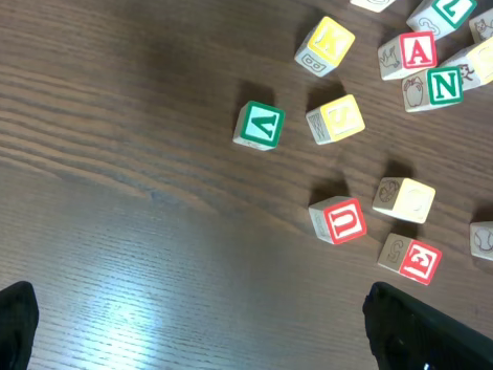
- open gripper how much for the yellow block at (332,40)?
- The yellow block at (332,40) has a width of 3.0 cm.
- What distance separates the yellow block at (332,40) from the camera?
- Seen from the camera, the yellow block at (332,40) lies at a depth of 26.6 cm.
